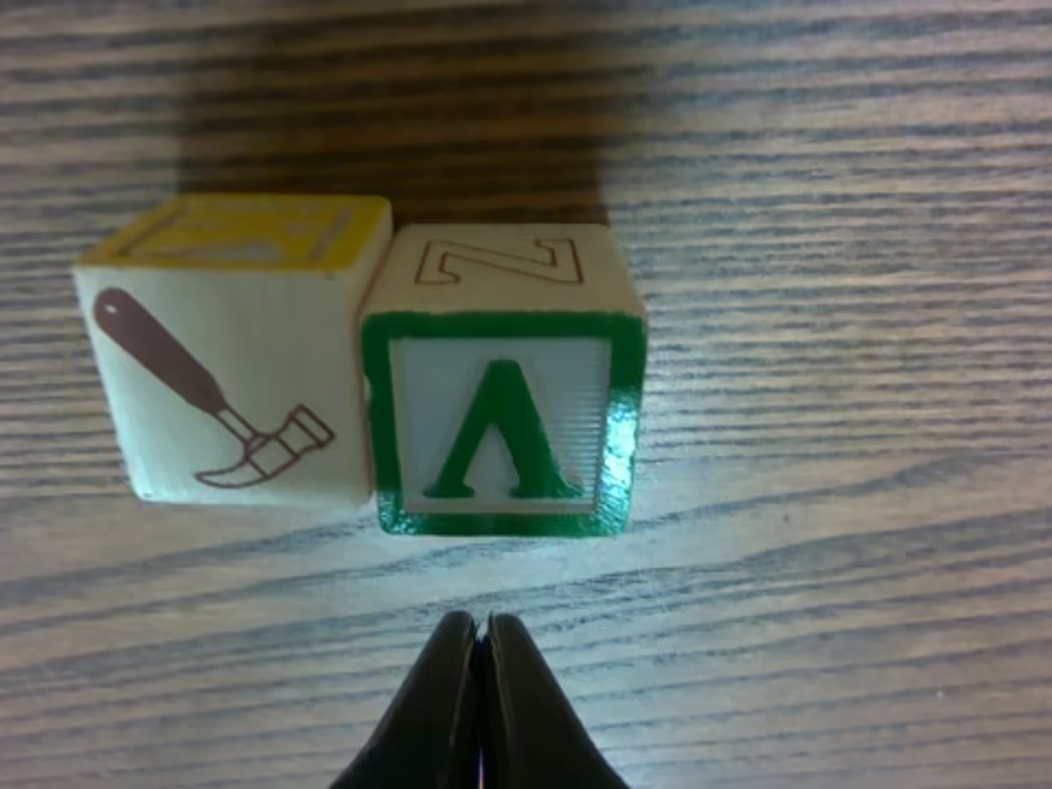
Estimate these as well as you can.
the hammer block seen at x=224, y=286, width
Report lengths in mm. ~28mm
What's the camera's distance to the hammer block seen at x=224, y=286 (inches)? ~2.8in
